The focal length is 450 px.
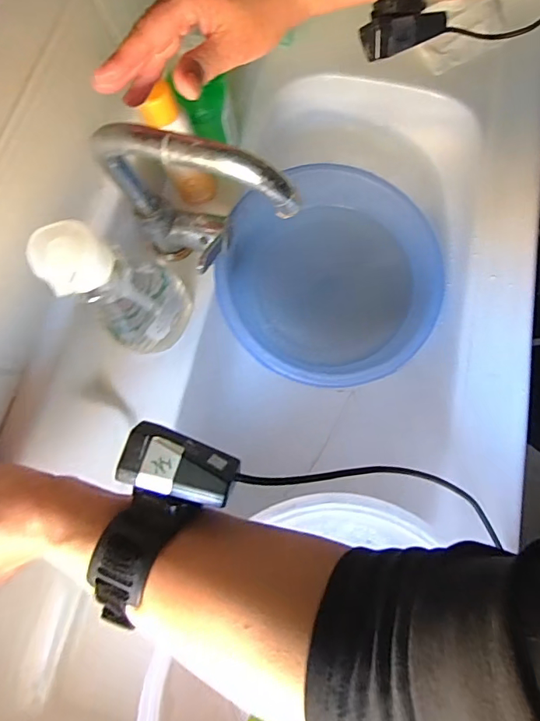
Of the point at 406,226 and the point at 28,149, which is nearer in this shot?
the point at 28,149

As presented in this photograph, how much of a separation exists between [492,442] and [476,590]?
0.962 ft

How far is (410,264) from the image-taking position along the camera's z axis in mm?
576

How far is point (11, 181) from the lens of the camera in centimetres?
36.4

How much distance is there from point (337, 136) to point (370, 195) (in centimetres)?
13.4

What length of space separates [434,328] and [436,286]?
5.9cm

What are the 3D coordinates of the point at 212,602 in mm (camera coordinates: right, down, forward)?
(-25, 116, 267)

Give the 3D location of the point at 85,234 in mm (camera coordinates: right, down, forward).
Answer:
(-126, -93, 321)

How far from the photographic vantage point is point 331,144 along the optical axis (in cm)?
62.2

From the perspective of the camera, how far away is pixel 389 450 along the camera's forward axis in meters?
0.55

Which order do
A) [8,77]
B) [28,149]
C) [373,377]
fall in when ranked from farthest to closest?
[373,377] → [28,149] → [8,77]

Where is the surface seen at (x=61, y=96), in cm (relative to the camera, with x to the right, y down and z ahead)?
(-17.9, -23.3, 37.7)

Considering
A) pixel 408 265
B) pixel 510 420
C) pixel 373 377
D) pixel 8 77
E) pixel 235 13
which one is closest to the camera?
pixel 235 13

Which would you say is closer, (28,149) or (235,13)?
(235,13)

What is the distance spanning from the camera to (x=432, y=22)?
1.016 feet

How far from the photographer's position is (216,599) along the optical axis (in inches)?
10.48

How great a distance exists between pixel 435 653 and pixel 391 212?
48.5 cm

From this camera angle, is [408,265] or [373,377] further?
[408,265]

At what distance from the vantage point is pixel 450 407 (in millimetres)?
513

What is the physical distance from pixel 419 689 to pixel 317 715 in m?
0.05

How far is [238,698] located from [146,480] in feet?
0.39

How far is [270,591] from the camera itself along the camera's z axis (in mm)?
262

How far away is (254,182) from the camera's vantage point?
0.31m
